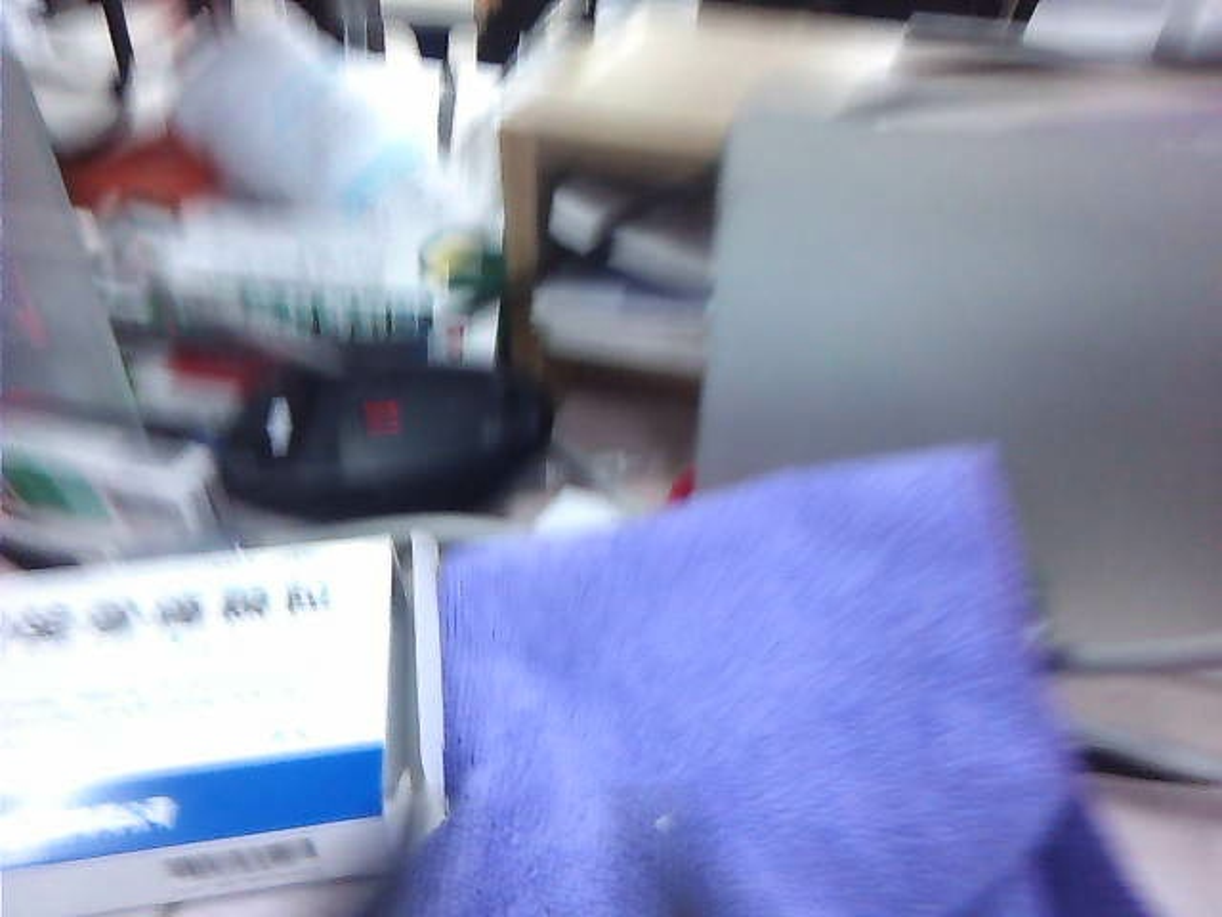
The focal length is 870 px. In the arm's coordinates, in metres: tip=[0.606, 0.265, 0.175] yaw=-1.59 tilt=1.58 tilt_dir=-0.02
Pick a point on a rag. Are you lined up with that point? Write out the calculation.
Rag: pixel (766, 707)
Where the gripper would land, going straight down: below the picture
Gap right in the picture: about 0.041 m
Gap up in the picture: about 0.080 m
Picture right, in the arm's axes = (cos(yaw), sin(yaw)) = (cos(-1.59), sin(-1.59)) = (-0.019, -1.000)
Picture up, in the arm's axes = (-sin(yaw), cos(yaw)) = (1.000, -0.019)
Move = gap right * picture right + gap up * picture up = 0.041 * (-0.019, -1.000) + 0.080 * (1.000, -0.019) = (0.079, -0.043) m
Goal = tip + move = (0.606, 0.265) + (0.079, -0.043) = (0.685, 0.222) m
Length of the move = sqrt(0.079^2 + (-0.043)^2) = 0.090 m
Lined up (within 0.02 m)? 0.090 >= 0.02, so no
